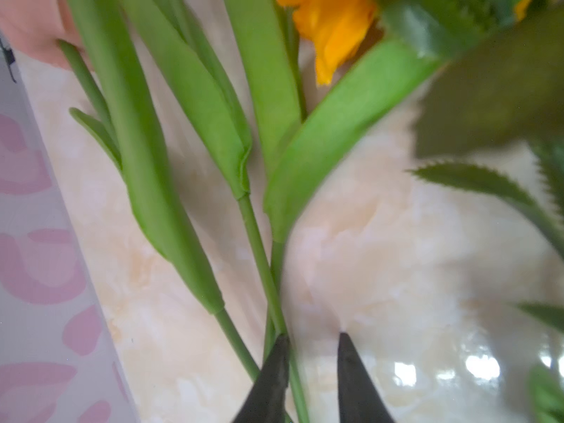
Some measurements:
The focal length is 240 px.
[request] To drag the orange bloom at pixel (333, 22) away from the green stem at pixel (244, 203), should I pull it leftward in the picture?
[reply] No.
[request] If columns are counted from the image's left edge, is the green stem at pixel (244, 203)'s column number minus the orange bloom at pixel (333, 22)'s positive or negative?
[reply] Negative.
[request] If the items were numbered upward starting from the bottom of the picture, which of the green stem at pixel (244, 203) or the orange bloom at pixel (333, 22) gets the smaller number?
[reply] The green stem.
